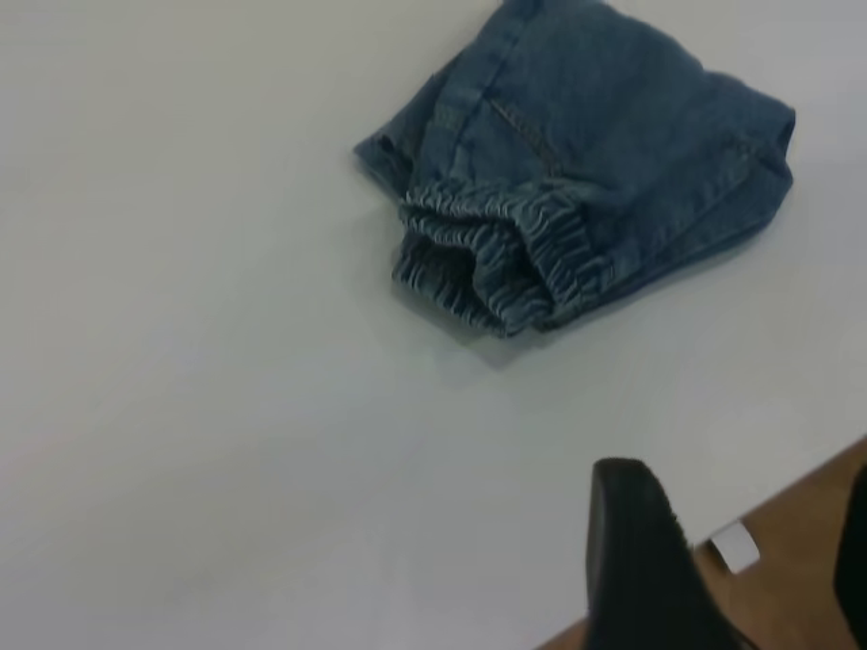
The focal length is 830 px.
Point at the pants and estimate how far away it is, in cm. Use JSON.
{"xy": [610, 122], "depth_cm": 55.2}
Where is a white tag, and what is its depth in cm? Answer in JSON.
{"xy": [734, 546], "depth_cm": 47.2}
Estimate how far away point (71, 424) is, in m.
0.452
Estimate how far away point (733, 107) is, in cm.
55.1
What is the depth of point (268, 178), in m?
0.547
